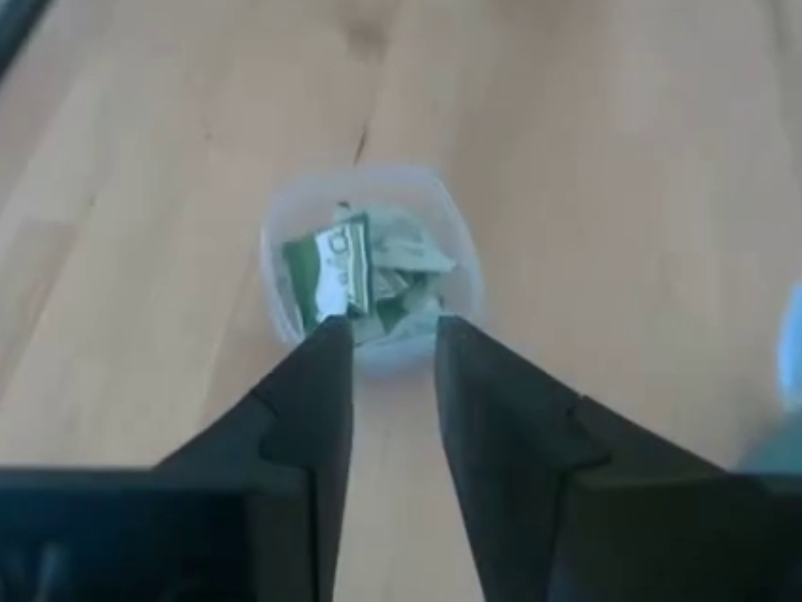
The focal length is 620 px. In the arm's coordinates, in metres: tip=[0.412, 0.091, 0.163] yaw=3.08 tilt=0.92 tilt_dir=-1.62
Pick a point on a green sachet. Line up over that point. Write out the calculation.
Green sachet: at (326, 258)
Spot straight below the gripper: (365, 523)
Offset right in the image ≈ -0.015 m
Offset up in the image ≈ 0.094 m
Image right, in the arm's axes = (cos(yaw), sin(yaw)) = (cos(3.08), sin(3.08)) = (-0.998, 0.062)
Image up, in the arm's axes = (-sin(yaw), cos(yaw)) = (-0.062, -0.998)
Move = offset right * image right + offset up * image up = -0.015 * (-0.998, 0.062) + 0.094 * (-0.062, -0.998) = (0.009, -0.095) m
New position = tip + move = (0.412, 0.091) + (0.009, -0.095) = (0.421, -0.004) m
Distance to move = sqrt(0.009^2 + (-0.095)^2) = 0.095 m
Lined up before moving (within 0.02 m)? 0.095 >= 0.02, so no
